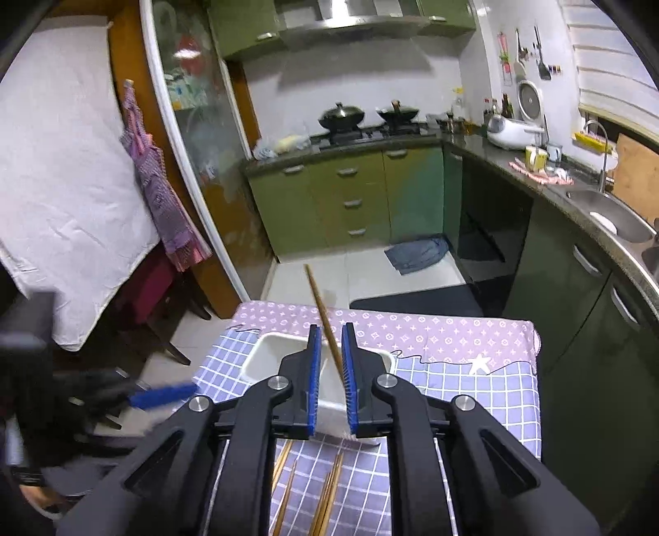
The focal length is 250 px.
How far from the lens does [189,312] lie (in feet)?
5.683

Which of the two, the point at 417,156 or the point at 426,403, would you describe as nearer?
the point at 426,403

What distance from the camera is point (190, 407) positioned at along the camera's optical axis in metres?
0.064

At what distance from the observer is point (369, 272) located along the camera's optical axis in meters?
1.713

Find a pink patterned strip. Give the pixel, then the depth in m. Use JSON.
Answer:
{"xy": [433, 330], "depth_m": 0.404}

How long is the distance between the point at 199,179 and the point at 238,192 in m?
0.404

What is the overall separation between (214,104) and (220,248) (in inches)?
35.09

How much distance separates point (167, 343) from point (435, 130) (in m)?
2.229

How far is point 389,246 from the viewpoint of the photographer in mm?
1872

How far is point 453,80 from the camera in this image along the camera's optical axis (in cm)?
142.8

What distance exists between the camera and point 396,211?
1.664 metres

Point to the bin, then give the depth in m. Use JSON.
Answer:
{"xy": [264, 351], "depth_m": 0.264}

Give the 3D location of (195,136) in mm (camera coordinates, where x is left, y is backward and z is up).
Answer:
(656, -1009, 674)

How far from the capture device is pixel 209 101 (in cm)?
110.8

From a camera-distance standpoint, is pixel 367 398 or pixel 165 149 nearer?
pixel 367 398

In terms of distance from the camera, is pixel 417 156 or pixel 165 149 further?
pixel 417 156

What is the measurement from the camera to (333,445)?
0.944ft

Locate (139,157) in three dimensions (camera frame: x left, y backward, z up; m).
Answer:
(0.861, -0.840, 0.528)

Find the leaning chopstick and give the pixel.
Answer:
(323, 313)

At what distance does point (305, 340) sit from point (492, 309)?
120.9 cm
